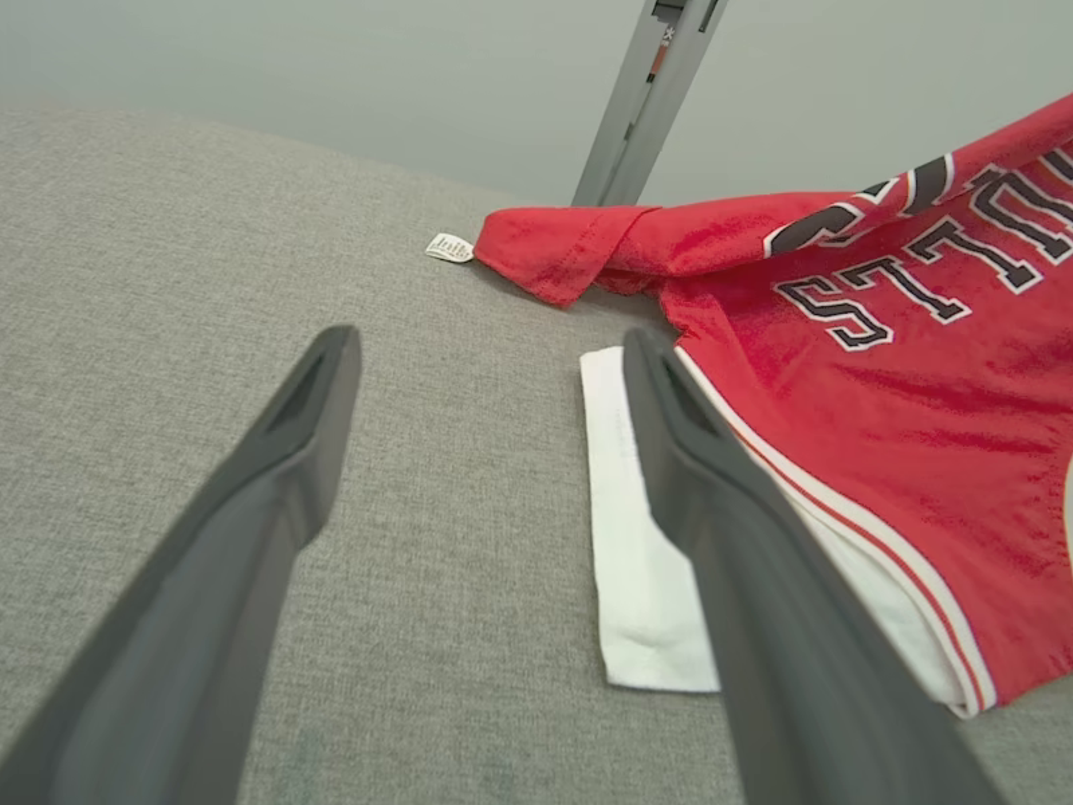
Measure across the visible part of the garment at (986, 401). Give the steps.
Physical size ~ 20.4 cm
Edges: (917, 166), (1066, 672)
Apparent size = sqrt((1066 - 917)**2 + (672 - 166)**2) = 527 px
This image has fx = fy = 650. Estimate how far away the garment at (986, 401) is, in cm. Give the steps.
Depth = focal length * physical size / apparent size = 650 * 20.4 / 527 = 25.2 cm
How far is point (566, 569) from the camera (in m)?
0.212
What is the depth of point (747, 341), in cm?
31.6
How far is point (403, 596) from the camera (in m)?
0.193
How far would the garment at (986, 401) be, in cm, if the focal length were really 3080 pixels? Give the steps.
Depth = focal length * physical size / apparent size = 3080 * 20.4 / 527 = 119.2 cm
